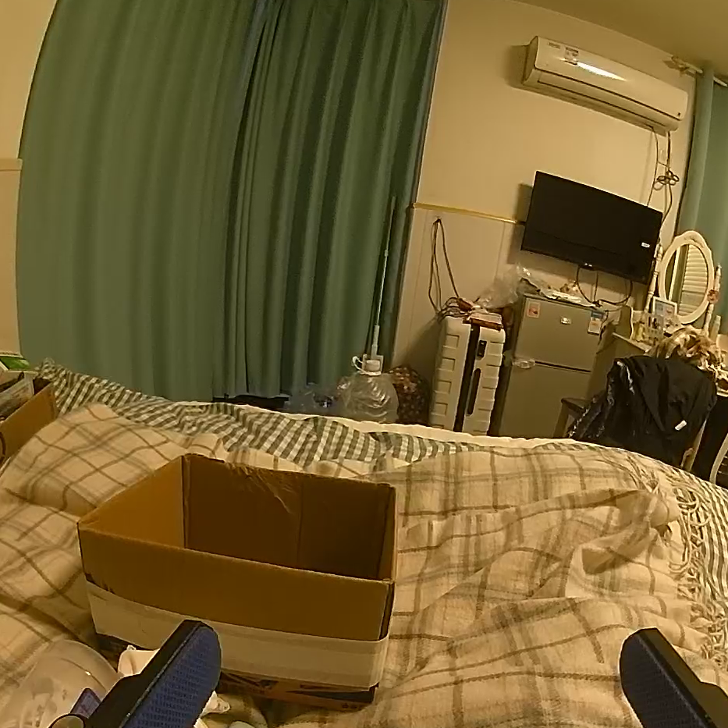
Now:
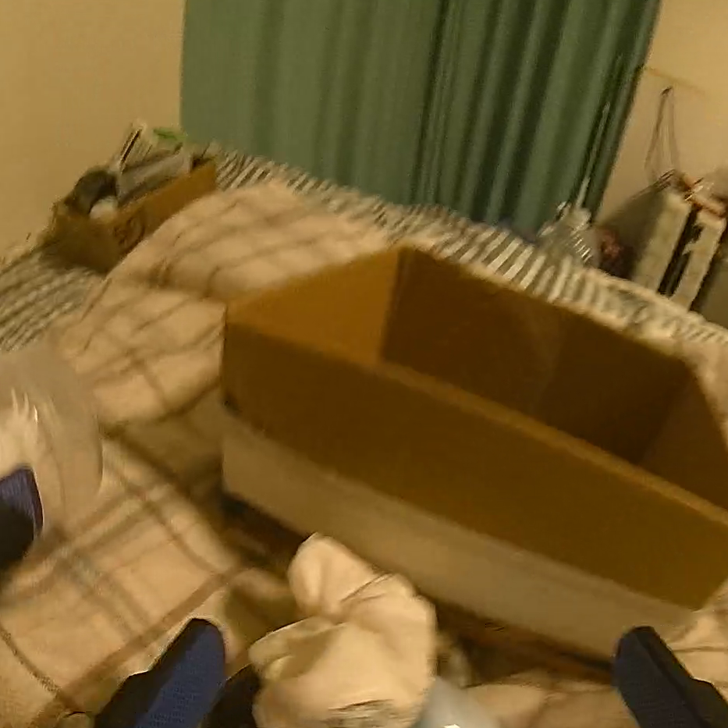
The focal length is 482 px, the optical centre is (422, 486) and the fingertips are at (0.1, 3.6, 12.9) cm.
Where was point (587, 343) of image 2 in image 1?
[316, 494]
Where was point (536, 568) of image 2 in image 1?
[284, 639]
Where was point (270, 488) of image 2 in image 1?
[122, 625]
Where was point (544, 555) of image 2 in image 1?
[287, 632]
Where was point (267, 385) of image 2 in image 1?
[107, 562]
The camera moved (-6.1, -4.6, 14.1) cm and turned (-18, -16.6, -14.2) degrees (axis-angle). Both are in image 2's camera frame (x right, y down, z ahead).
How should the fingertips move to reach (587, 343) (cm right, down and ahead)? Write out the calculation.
Same point in image 1: (316, 494)
Lens distortion: too large to triangulate
Depth by eye: about 29.6 cm
Right of the camera: about 10.9 cm
Down from the camera: about -9.5 cm
Offset = (right, down, depth) - fingertips = (10.9, -9.5, 29.6) - (0.1, 3.6, 12.9) = (10.8, -13.1, 16.7) cm
Is that point where the fingertips would close? no
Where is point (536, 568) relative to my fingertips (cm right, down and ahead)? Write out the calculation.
Same point in image 1: (284, 639)
Lens distortion: too large to triangulate
Depth by eye: about 17.4 cm
Right of the camera: about 4.3 cm
Down from the camera: about 3.0 cm
Offset = (right, down, depth) - fingertips = (4.3, 3.0, 17.4) - (0.1, 3.6, 12.9) = (4.2, -0.6, 4.5) cm
Is that point where the fingertips would close? no
